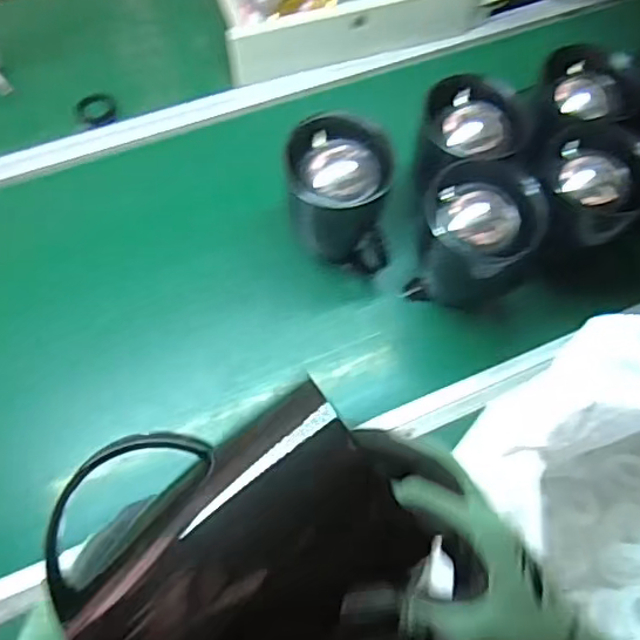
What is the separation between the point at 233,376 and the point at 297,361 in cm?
8.6

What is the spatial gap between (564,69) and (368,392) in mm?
484

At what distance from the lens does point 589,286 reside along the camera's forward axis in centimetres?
89.1

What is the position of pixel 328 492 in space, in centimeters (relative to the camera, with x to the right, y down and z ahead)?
(0.5, 9.8, 38.0)

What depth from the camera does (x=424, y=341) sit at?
0.876 meters

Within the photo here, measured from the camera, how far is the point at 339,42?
99.7cm

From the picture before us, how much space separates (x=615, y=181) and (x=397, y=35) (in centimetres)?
45.8

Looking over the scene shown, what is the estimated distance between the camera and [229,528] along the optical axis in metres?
0.381

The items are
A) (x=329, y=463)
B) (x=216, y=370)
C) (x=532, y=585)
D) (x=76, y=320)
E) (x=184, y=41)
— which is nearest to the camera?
(x=532, y=585)

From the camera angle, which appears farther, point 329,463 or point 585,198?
point 585,198

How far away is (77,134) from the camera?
0.970 meters

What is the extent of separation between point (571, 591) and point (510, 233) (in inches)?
15.39

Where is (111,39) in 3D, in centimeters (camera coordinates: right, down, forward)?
(-32.8, -44.4, 102.3)

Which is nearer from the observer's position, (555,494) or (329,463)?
(329,463)

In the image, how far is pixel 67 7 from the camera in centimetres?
102.7

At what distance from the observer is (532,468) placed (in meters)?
0.595

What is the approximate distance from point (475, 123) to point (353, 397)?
368mm

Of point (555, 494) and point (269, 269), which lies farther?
point (269, 269)

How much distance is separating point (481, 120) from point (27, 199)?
655 mm

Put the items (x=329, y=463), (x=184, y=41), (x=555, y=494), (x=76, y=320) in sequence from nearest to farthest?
(x=329, y=463), (x=555, y=494), (x=76, y=320), (x=184, y=41)

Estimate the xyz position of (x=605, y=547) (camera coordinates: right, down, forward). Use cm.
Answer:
(31.4, 24.9, 72.4)

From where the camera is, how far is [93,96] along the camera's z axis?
980mm

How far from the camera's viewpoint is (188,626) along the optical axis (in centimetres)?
38.2
